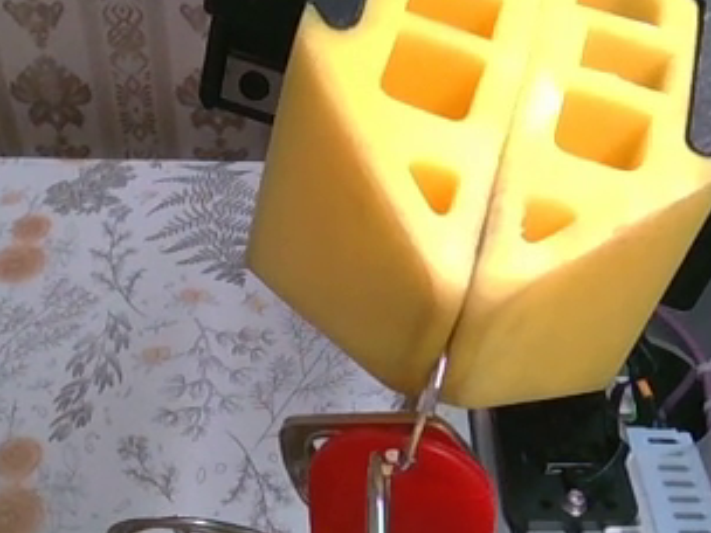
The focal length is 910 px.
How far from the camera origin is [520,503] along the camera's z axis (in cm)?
48.8

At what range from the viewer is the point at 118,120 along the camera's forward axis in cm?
79.7

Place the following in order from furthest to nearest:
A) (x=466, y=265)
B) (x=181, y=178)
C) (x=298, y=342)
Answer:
(x=181, y=178)
(x=298, y=342)
(x=466, y=265)

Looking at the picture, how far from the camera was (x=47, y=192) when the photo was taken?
708 millimetres

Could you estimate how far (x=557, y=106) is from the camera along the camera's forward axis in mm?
99

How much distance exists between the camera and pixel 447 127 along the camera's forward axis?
9.4 cm

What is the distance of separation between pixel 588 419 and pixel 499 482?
0.216 ft

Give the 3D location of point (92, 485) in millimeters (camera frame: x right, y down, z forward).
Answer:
(-145, 121, 500)

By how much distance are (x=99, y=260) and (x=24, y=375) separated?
0.11 m

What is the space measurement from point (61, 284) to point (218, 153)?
0.774 feet

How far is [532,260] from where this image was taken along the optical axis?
87mm

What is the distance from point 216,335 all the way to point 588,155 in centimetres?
50.6

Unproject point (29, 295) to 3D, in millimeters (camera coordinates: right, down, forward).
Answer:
(-221, 20, 616)

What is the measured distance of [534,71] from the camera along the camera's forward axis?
0.331 ft

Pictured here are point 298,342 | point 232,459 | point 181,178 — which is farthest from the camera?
point 181,178

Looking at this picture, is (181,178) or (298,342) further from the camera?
(181,178)

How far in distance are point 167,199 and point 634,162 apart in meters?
0.63

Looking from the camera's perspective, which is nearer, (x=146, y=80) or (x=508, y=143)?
(x=508, y=143)

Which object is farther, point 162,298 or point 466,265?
point 162,298

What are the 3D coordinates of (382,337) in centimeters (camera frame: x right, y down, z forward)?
(0.3, 0.7, 9.3)

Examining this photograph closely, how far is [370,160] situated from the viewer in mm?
90

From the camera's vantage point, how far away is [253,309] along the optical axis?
0.61m
